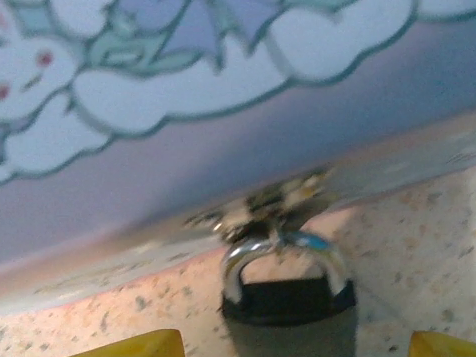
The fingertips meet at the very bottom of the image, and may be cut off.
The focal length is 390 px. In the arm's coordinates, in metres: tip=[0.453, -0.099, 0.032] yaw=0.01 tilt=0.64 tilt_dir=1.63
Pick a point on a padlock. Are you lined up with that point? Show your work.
Padlock: pixel (289, 325)
Where the gripper would land if lowered straight down: (294, 352)
Error right in the image: about -0.001 m
Error up in the image: about 0.007 m
Image right, in the arm's axes = (cos(yaw), sin(yaw)) = (cos(0.01), sin(0.01)) = (1.000, 0.010)
Image up, in the arm's axes = (-sin(yaw), cos(yaw)) = (-0.010, 1.000)
Move = error right * image right + error up * image up = -0.001 * (1.000, 0.010) + 0.007 * (-0.010, 1.000) = (-0.001, 0.007) m
Goal = tip + move = (0.453, -0.099) + (-0.001, 0.007) = (0.452, -0.092) m
Distance to move = sqrt((-0.001)^2 + 0.007^2) = 0.007 m
Lined up (within 0.02 m)? 0.007 < 0.02, so yes
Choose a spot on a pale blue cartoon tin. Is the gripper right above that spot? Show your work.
Pale blue cartoon tin: pixel (269, 91)
Where the gripper would land if lowered straight down: (294, 352)
Error right in the image: about -0.001 m
Error up in the image: about 0.040 m
Image right, in the arm's axes = (cos(yaw), sin(yaw)) = (cos(0.01), sin(0.01)) = (1.000, 0.010)
Image up, in the arm's axes = (-sin(yaw), cos(yaw)) = (-0.010, 1.000)
Move = error right * image right + error up * image up = -0.001 * (1.000, 0.010) + 0.040 * (-0.010, 1.000) = (-0.001, 0.040) m
Goal = tip + move = (0.453, -0.099) + (-0.001, 0.040) = (0.452, -0.059) m
Distance to move = sqrt((-0.001)^2 + 0.040^2) = 0.040 m
Lined up (within 0.02 m)? 0.040 >= 0.02, so no
